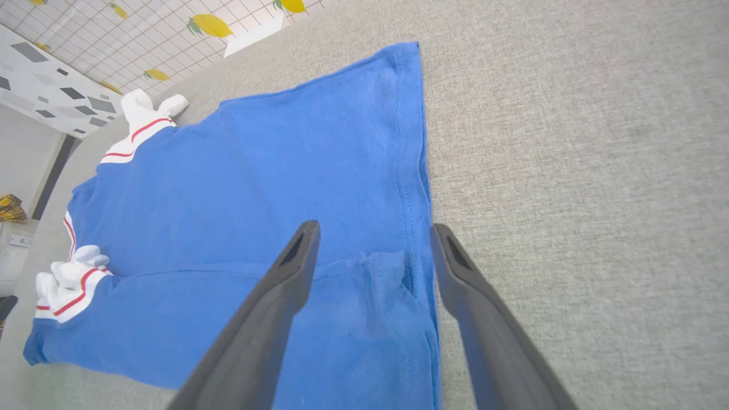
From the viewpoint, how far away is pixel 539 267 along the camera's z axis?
0.138m

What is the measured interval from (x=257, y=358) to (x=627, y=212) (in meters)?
0.168

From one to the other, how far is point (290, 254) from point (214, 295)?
16.1 centimetres

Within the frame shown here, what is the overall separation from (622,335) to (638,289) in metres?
0.022

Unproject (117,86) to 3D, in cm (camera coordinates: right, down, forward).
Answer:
(-94.8, -44.7, 103.9)

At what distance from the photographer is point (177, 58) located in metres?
0.934

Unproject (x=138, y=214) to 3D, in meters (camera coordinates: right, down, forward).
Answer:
(-0.242, 0.012, 0.294)

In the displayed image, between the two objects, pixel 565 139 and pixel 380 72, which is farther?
pixel 380 72

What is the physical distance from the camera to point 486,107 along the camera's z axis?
0.177 meters

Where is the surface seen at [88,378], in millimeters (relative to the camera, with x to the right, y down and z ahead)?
(-276, 176, 263)

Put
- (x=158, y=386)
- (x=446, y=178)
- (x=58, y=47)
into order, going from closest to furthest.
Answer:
(x=446, y=178), (x=158, y=386), (x=58, y=47)

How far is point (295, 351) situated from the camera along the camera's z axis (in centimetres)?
17.1

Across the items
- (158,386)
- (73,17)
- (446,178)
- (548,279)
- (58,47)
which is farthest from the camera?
(58,47)

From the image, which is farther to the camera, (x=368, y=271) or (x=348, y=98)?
(x=348, y=98)

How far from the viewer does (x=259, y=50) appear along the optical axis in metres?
0.344

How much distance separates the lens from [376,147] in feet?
0.651

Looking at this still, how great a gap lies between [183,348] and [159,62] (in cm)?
110.8

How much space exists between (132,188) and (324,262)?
0.913 ft

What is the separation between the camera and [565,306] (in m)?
0.130

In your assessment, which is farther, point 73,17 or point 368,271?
point 73,17

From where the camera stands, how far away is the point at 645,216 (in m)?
0.128

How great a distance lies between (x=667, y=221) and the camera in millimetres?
124

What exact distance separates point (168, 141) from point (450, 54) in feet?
0.998
